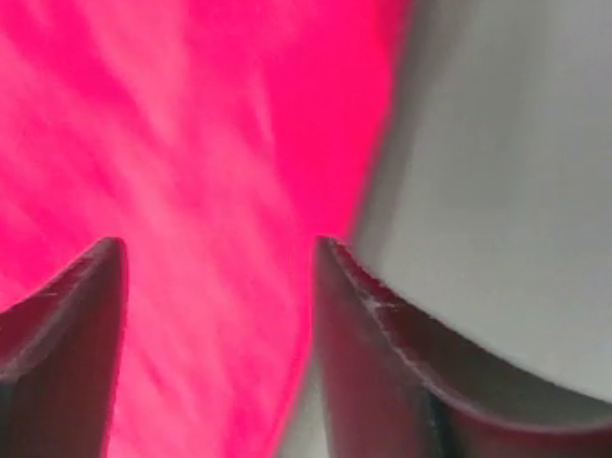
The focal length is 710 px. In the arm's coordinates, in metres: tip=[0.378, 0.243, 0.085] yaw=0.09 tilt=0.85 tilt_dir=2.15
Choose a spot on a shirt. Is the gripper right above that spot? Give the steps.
Shirt: at (127, 42)
Where the gripper would land: (306, 206)
Offset right in the image ≈ -0.053 m
Offset up in the image ≈ 0.044 m
Image right, in the arm's axes = (cos(yaw), sin(yaw)) = (cos(0.09), sin(0.09)) = (0.996, 0.090)
Image up, in the arm's axes = (-sin(yaw), cos(yaw)) = (-0.090, 0.996)
Move = offset right · image right + offset up · image up = -0.053 · (0.996, 0.090) + 0.044 · (-0.090, 0.996) = (-0.057, 0.039) m
New position = tip + move = (0.378, 0.243) + (-0.057, 0.039) = (0.321, 0.282) m
Distance to move = √((-0.057)² + 0.039²) = 0.069 m
Lined up (within 0.02 m)? 0.069 ≥ 0.02, so no
